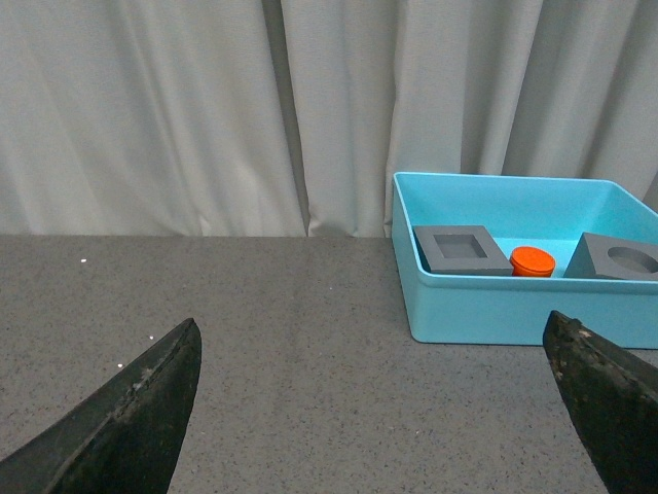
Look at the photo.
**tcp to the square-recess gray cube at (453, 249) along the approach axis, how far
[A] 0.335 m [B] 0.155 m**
A

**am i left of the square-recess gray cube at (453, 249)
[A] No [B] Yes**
B

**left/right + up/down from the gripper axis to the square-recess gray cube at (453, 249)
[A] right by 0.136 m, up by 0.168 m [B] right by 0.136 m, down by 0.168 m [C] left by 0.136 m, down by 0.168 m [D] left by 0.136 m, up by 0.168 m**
B

